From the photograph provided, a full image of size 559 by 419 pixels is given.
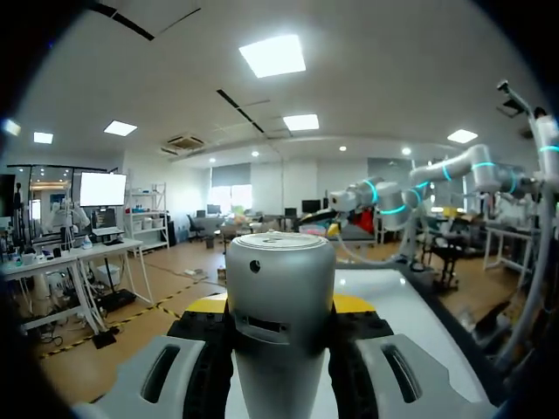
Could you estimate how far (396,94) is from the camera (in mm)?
1871

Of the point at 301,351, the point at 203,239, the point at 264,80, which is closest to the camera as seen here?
the point at 301,351

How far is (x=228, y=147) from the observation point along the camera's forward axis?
4.237 metres

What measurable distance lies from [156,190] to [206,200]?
1.954 m

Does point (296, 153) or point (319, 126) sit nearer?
point (319, 126)

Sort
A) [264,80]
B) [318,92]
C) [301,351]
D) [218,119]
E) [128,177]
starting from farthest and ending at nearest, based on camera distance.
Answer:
[128,177], [218,119], [318,92], [264,80], [301,351]

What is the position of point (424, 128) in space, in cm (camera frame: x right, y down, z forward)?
(288.8, -179.1, 265.1)

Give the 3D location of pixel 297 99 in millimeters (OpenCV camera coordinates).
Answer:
(205, -1758, 2401)

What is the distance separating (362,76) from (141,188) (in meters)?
5.275

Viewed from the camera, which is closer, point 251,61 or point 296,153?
point 251,61

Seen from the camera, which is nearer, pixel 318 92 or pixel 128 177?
pixel 318 92

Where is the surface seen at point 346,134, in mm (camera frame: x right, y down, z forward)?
(1384, -1803, 3665)

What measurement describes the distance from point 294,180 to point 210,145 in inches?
103.14

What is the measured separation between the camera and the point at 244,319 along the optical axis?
0.071 metres

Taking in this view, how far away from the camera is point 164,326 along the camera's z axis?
1220 millimetres

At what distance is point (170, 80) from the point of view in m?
1.495

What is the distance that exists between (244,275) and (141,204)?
531.7 centimetres

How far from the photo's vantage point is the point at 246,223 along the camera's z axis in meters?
2.476

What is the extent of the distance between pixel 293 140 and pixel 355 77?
2.307 metres

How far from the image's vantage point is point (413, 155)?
13.999 feet

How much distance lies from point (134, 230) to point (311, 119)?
4486 millimetres

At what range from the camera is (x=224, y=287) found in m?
2.294

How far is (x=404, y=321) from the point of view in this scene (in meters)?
0.346
